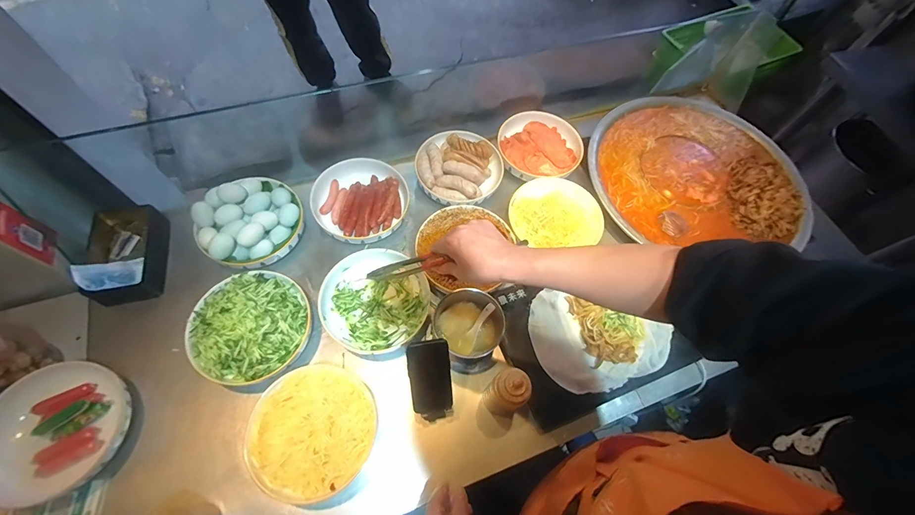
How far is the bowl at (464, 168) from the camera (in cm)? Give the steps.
Opposite edges: (415, 166), (504, 166)
Actual span across the line of sight ≈ 22.9 cm
Span in pixels = 504 - 415 = 89 px
Focal length ≈ 390 px
Depth = focal length × actual span / span in pixels = 390 × 22.9 / 89 = 100.3 cm
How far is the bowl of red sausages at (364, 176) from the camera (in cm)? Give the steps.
Opposite edges: (309, 200), (410, 201)
Actual span across the line of sight ≈ 24.8 cm
Span in pixels = √((410 - 309)² + (201 - 200)²) = 101 px
Depth = focal length × actual span / span in pixels = 390 × 24.8 / 101 = 95.8 cm
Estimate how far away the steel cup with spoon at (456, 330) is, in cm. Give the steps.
Opposite edges: (468, 288), (468, 374)
Actual span across the line of sight ≈ 18.0 cm
Span in pixels = 374 - 288 = 86 px
Depth = focal length × actual span / span in pixels = 390 × 18.0 / 86 = 81.6 cm
